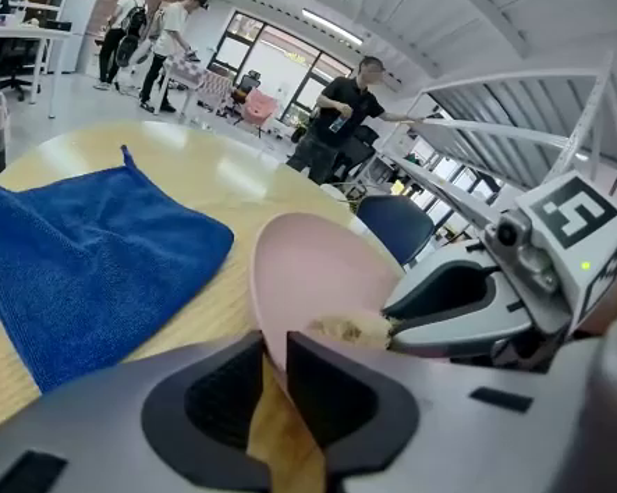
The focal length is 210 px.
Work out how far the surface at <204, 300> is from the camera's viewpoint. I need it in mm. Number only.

132

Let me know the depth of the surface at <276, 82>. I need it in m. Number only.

4.353

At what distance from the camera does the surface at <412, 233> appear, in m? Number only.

1.023

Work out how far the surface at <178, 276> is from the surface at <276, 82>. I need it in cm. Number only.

592.6

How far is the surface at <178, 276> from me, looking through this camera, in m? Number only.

0.118

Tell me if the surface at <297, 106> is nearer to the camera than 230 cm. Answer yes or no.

no

